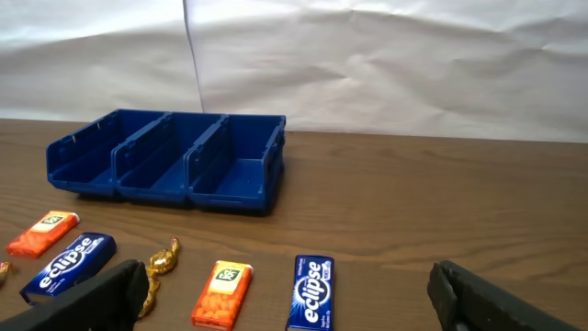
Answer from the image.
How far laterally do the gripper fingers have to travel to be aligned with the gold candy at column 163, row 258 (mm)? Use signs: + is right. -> -137
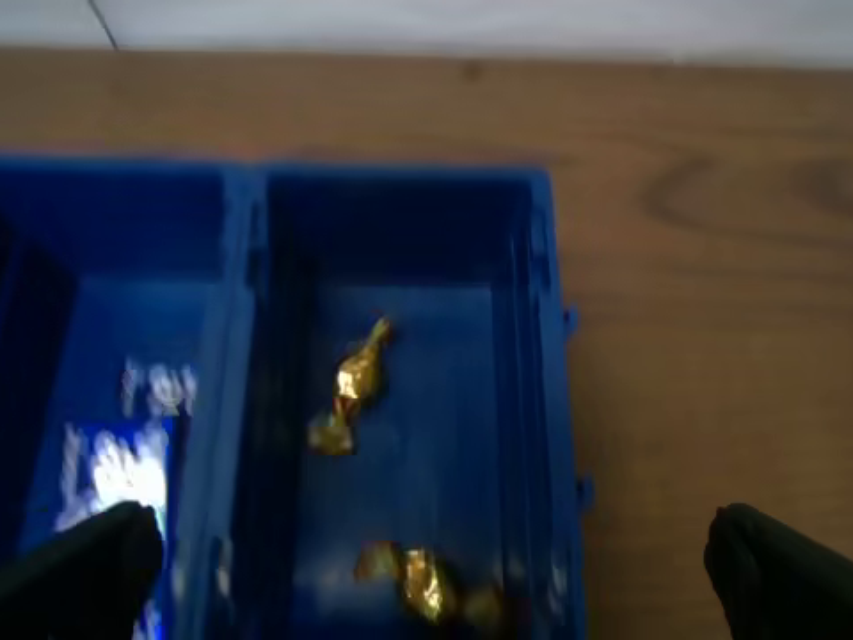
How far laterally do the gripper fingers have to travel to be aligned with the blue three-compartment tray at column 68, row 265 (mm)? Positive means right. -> -158
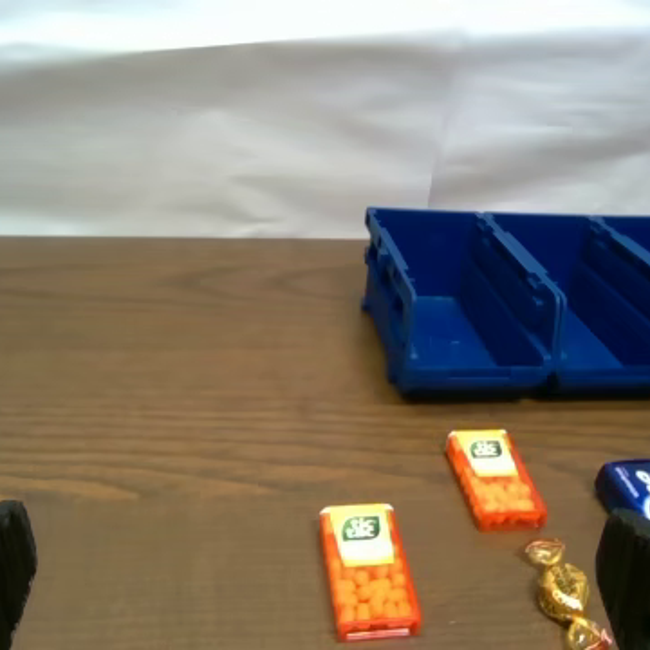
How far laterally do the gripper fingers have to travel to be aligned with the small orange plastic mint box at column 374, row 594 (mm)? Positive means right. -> +25
